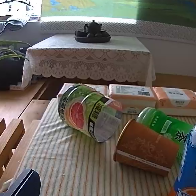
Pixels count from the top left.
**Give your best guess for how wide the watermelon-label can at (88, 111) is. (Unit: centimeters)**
7.8 cm.

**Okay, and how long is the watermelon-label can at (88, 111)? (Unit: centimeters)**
12.5 cm.

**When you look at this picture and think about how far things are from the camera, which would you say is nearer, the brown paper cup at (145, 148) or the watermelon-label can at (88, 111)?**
The brown paper cup.

